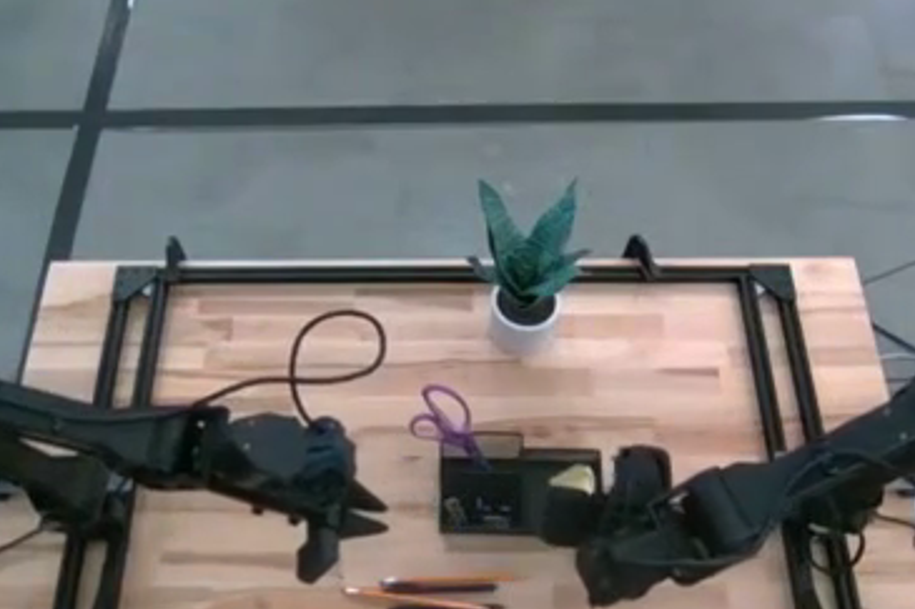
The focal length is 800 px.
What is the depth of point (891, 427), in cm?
64.8
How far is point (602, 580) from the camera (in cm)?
71.6
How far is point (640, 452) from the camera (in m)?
0.83
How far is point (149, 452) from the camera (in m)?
0.73
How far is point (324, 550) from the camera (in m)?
0.77
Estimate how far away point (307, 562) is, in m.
0.77
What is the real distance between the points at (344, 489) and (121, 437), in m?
0.24
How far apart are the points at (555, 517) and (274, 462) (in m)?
0.29
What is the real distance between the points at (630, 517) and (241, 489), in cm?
38.7
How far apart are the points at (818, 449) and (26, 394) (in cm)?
68.4
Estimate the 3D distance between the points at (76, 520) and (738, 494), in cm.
71.0
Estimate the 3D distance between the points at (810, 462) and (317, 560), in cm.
45.0
